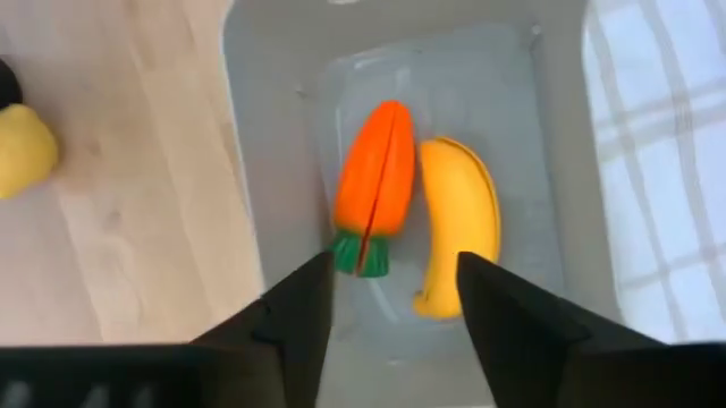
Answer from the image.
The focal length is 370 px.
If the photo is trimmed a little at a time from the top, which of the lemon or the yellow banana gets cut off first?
The lemon.

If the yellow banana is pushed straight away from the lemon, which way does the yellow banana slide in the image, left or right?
Right.

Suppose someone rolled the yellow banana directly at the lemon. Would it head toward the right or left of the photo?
Left.

